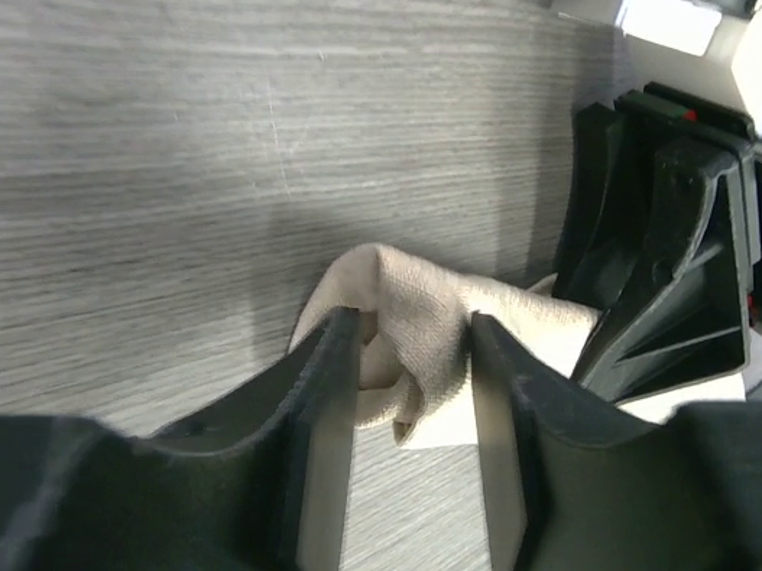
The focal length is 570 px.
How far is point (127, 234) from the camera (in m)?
0.130
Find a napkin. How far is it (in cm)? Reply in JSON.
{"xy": [396, 281], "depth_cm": 15.9}
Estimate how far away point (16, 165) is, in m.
0.112
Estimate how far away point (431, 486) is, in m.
0.235
